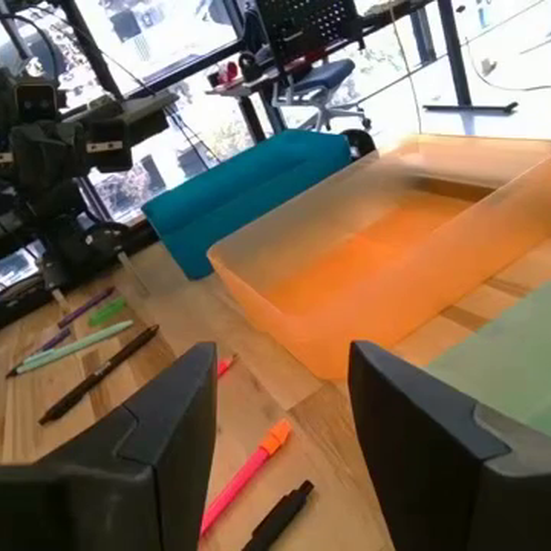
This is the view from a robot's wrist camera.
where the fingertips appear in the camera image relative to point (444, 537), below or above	above
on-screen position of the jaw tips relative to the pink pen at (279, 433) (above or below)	above
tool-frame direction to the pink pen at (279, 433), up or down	down
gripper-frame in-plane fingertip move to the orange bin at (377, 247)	4.8 inches to the right / 3.5 inches down
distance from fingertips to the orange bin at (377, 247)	15.9 inches
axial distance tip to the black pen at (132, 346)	13.9 inches
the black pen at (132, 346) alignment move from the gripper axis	4.9 inches to the left / 7.4 inches down
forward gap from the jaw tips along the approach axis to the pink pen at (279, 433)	6.9 inches
